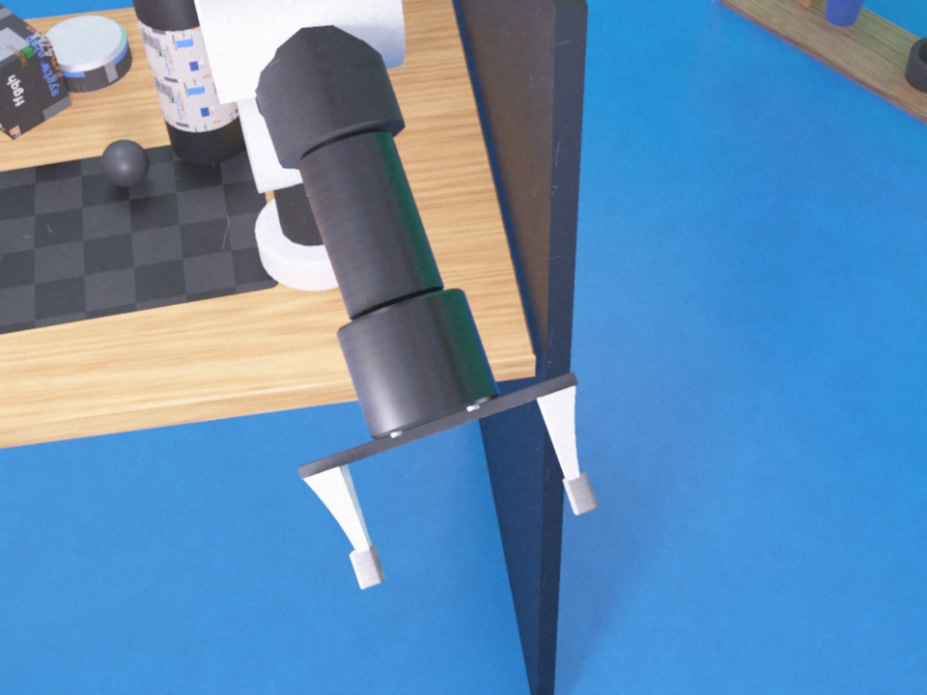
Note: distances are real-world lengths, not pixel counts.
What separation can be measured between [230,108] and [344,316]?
0.771ft

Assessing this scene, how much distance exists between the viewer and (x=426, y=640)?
168.6 centimetres

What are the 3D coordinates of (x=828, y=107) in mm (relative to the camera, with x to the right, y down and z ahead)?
(633, -416, 2303)

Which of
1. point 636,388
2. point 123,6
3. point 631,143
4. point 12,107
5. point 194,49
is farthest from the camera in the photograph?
point 123,6

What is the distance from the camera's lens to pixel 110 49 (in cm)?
128.0

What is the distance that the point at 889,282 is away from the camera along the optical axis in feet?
6.705

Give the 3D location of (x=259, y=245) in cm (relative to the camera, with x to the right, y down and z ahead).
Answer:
(-17.1, -8.5, 111.4)

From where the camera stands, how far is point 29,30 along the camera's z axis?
123.1cm

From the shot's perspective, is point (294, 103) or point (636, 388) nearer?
point (294, 103)

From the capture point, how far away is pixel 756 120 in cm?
228.8

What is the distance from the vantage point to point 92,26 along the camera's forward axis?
1.304 metres

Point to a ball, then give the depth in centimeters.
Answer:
(125, 163), 117.5 centimeters

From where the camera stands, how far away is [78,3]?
256.2 centimetres

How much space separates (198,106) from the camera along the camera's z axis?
1.170 metres

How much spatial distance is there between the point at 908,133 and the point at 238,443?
1241 millimetres

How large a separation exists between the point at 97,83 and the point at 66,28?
0.071 metres

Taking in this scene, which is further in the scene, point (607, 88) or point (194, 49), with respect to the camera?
point (607, 88)

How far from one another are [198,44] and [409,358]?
65.7 cm
